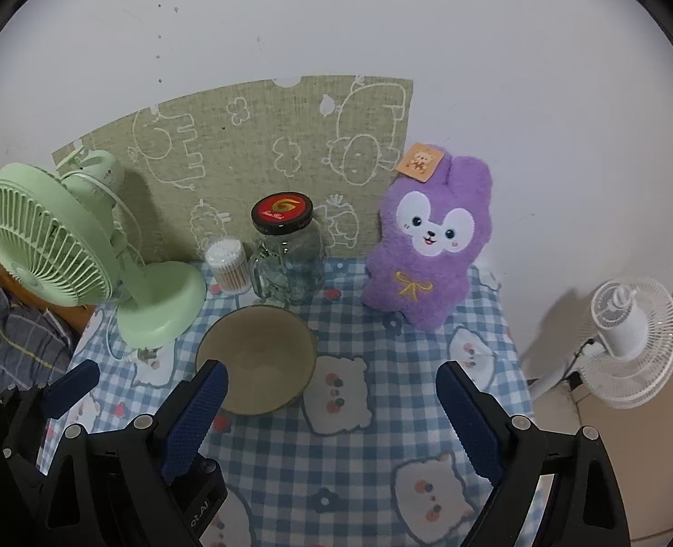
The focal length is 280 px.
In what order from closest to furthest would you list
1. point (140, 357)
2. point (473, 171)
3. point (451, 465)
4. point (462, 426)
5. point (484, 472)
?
point (484, 472) < point (462, 426) < point (451, 465) < point (473, 171) < point (140, 357)

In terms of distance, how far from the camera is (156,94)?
9.73 inches

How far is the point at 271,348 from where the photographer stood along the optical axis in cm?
30.3

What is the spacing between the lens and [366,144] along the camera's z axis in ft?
1.032

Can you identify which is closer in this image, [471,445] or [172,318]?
[471,445]

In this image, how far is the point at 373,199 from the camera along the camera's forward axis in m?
0.370

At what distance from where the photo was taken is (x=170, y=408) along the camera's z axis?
2.88 inches

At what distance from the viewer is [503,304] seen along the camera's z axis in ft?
1.712

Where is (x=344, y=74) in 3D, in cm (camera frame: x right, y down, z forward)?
(1.0, -22.1, 25.1)

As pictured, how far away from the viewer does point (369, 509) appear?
8.04 inches

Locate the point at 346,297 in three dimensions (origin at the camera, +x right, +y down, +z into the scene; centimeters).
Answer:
(1.5, 3.4, 39.7)

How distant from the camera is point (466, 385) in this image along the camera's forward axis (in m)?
0.091

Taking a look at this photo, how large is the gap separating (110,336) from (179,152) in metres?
0.312

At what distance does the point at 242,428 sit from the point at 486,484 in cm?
28.6

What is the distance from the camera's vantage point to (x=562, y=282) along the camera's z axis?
0.466m

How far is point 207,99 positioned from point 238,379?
13.10 inches

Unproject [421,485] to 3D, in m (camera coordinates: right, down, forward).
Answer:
(0.090, 0.219, 0.219)

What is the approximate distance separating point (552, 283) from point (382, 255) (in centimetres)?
43.3

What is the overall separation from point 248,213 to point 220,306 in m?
0.142

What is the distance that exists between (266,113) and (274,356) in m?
0.285

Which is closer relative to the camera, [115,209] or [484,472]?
[484,472]

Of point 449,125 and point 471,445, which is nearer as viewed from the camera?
point 471,445

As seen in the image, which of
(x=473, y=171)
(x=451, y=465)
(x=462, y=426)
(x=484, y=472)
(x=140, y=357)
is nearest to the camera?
(x=484, y=472)
